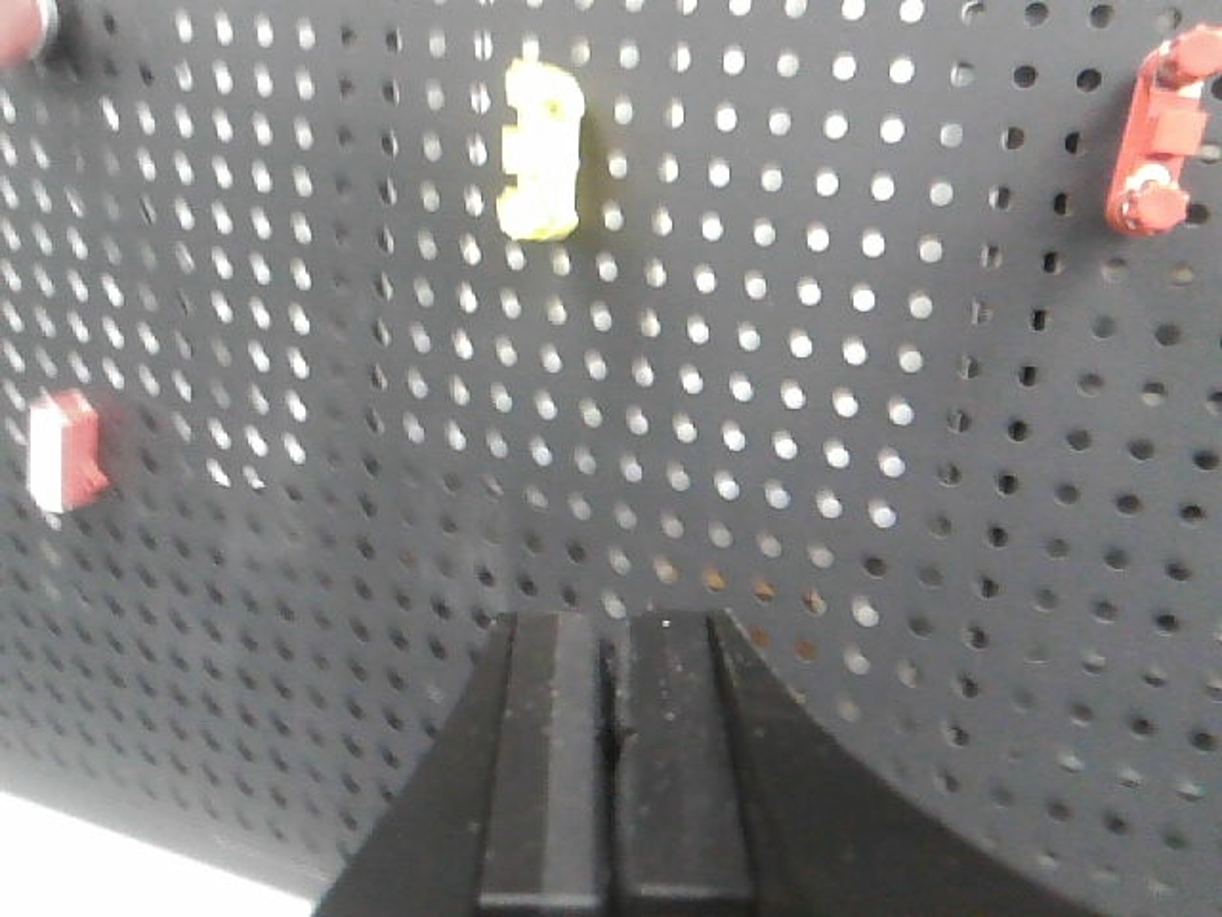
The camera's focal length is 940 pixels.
Range to the yellow switch?
A. 6 inches B. 11 inches
=> B. 11 inches
What would a ruler say the yellow switch is, lengthwise?
A. 3 inches B. 6 inches C. 2 inches
=> C. 2 inches
Let's figure out how wide the yellow switch is. Roughly is fine.
=> 1 inch
